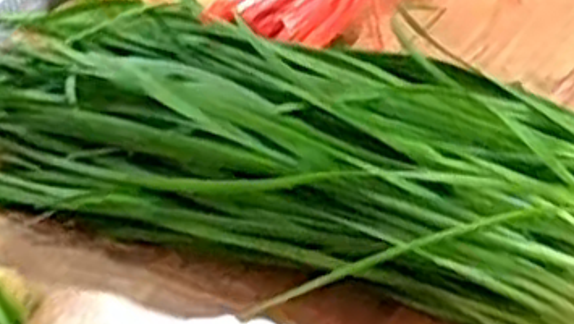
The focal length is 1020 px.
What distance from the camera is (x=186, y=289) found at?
1.769 ft

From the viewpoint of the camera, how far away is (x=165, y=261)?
547mm

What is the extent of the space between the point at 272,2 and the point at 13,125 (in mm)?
183

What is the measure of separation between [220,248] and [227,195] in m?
0.029

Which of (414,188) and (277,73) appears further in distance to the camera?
(277,73)

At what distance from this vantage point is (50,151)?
1.994 ft

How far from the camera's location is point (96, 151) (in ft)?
1.940

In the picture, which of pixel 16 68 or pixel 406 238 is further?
pixel 16 68

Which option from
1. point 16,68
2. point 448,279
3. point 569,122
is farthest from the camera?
point 16,68

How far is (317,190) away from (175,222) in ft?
0.265

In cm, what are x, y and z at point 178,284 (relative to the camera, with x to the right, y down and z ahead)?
(-5.7, 6.4, 54.1)

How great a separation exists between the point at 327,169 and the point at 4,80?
251mm

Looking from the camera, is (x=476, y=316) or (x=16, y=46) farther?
(x=16, y=46)

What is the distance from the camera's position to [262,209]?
53.9 cm

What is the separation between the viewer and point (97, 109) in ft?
1.990

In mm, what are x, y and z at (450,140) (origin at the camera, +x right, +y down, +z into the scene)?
(86, -12, 532)

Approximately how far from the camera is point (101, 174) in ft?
1.910

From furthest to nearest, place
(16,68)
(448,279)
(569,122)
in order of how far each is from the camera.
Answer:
1. (16,68)
2. (569,122)
3. (448,279)

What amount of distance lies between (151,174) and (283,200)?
0.265 feet

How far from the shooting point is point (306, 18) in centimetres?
68.1

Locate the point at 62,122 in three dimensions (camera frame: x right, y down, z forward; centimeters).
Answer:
(-13.2, -2.3, 61.6)

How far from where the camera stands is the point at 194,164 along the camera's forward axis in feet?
1.844

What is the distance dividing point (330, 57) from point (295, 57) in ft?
0.069
